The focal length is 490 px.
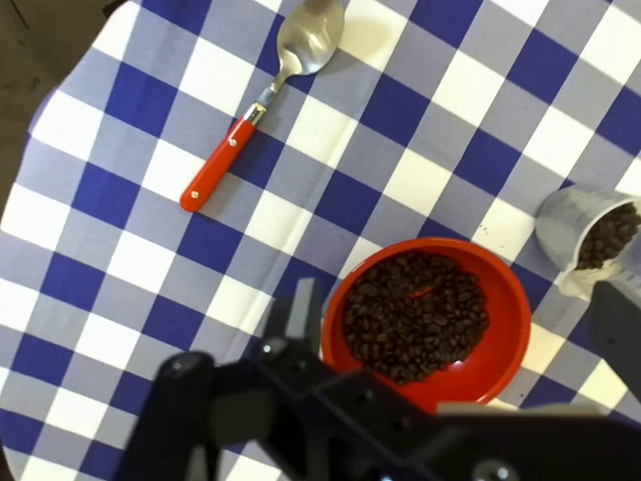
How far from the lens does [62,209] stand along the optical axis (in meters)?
0.406

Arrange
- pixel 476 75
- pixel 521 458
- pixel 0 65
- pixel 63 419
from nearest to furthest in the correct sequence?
pixel 521 458, pixel 476 75, pixel 63 419, pixel 0 65

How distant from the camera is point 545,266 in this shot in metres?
0.414

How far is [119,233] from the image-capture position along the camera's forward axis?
412 mm

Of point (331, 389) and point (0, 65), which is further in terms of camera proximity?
point (0, 65)

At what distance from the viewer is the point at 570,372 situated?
0.449 m

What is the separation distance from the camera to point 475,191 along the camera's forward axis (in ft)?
1.292

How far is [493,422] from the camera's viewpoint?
0.092 metres

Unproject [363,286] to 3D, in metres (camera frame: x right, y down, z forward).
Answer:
(0.035, 0.037, 0.398)

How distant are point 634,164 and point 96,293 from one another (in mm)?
461

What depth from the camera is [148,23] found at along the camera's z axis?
1.180 ft

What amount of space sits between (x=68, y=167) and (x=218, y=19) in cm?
16.2

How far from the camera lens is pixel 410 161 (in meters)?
0.387

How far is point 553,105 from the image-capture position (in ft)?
1.217

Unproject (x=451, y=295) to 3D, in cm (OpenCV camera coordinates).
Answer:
(11.1, 4.7, 40.7)

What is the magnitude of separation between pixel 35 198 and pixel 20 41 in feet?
2.854

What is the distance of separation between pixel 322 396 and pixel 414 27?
330 millimetres

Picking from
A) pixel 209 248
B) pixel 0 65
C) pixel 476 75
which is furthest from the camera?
pixel 0 65

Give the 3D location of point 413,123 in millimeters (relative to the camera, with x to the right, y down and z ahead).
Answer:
(73, -92, 378)

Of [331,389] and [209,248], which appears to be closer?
[331,389]

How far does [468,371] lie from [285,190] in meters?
0.215

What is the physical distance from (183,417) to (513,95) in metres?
0.358

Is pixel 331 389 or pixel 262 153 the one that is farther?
pixel 262 153
